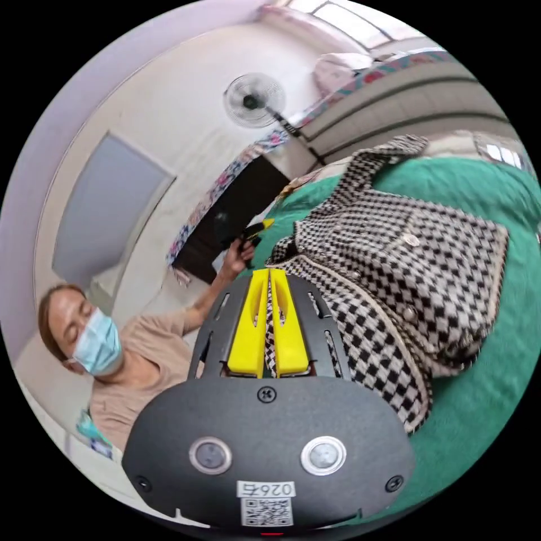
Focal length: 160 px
(1) I'd like the distance from the camera to point [246, 205]. Answer in inches.
Solution: Looks like 54 inches.
(2) Point [283, 233] — depth in inches?
Solution: Roughly 29 inches.
(3) how far is point [226, 142] from point [383, 194] in real life
Answer in inches.
Solution: Around 64 inches.
(4) Straight-line distance, point [233, 309] to point [283, 233] in inches?
Solution: Somewhere around 28 inches.
(5) Figure out the depth difference between point [399, 321] and the closer point [233, 309]
Answer in inches.
Solution: That's about 3 inches.
(6) Give the depth of point [226, 142] relative to the camera. Answer in inches.
Solution: 48 inches or so.
